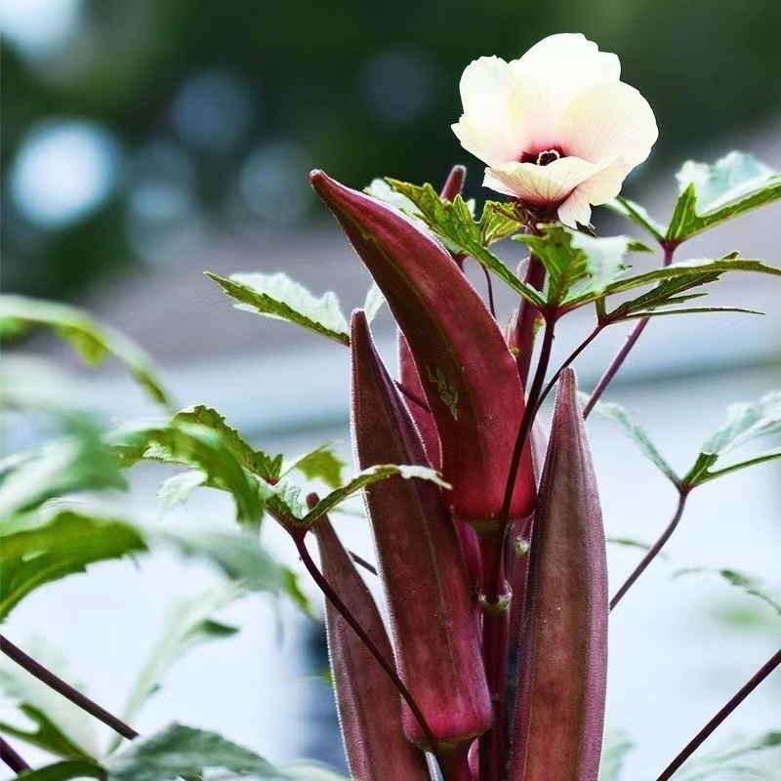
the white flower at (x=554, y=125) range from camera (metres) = 0.55
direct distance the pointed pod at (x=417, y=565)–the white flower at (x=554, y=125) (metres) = 0.14
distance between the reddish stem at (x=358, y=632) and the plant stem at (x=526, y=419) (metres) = 0.09
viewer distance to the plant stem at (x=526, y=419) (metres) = 0.54
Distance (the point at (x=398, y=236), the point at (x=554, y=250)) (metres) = 0.06
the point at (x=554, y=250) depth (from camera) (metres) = 0.50
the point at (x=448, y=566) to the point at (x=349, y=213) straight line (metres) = 0.12
